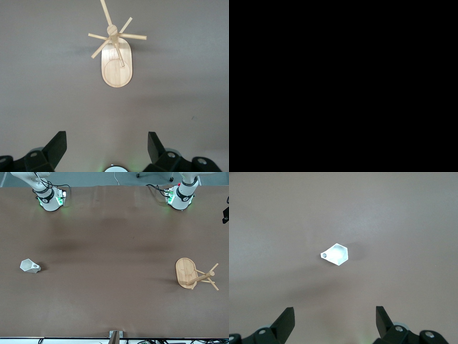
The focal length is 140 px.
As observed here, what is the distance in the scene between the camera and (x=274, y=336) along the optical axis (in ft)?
0.338

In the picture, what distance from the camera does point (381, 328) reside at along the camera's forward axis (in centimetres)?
12.7

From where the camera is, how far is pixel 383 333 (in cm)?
11.7

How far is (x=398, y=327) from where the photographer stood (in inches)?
4.22

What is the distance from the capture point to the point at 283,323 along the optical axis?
12.7cm

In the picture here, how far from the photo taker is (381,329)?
4.96 inches

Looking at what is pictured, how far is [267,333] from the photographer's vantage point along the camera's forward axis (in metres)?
0.103

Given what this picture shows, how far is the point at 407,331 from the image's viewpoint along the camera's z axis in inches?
4.02
